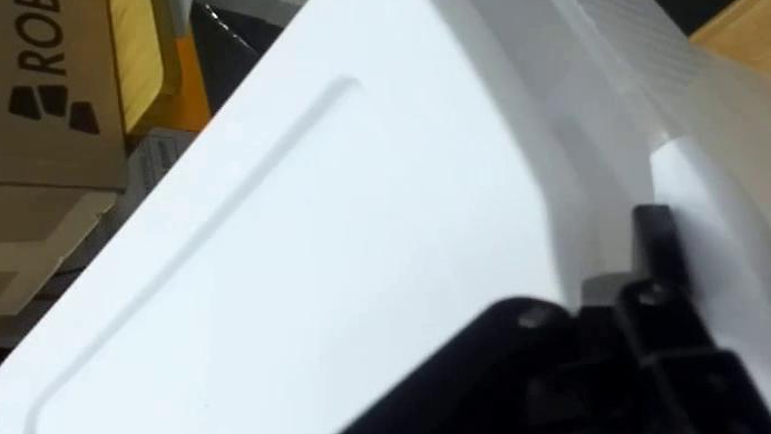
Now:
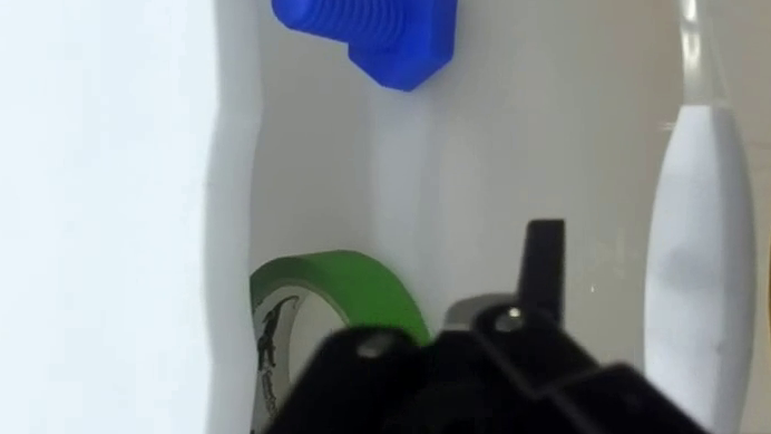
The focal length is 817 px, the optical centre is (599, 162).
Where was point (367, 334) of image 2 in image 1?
on the gripper
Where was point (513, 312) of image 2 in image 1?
on the gripper
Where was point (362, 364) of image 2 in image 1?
on the gripper
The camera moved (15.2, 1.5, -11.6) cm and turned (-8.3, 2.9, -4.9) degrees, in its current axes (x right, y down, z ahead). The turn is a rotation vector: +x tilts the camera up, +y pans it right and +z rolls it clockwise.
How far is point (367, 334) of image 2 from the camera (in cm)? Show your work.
Match in image 1: it moves with the camera, so can't triangulate
Estimated depth: about 11.3 cm
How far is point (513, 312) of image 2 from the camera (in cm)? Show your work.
Match in image 1: it moves with the camera, so can't triangulate
Estimated depth: about 12.2 cm
